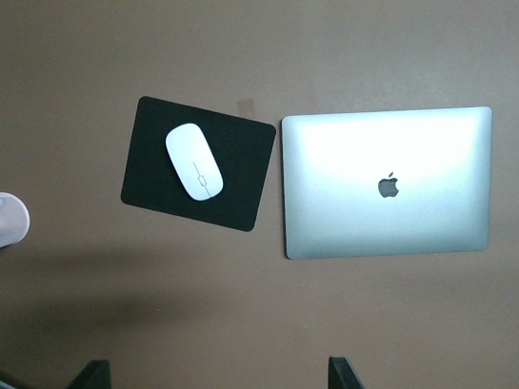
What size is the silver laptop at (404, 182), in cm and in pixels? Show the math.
Real span ≈ 30.1 cm
Endpoints: (284, 188), (488, 178)
Span in the image = √((488 − 284)² + (188 − 178)²) = 204 px
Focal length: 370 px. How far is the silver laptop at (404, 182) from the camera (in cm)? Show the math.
Distance from the camera = focal length × real span / span in the image = 370 × 30.1 / 204 = 54.6 cm
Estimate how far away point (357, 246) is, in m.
0.553
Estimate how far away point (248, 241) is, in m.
0.561
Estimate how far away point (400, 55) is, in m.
0.522
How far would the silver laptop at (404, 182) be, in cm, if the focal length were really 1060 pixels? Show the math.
Distance from the camera = focal length × real span / span in the image = 1060 × 30.1 / 204 = 156.4 cm
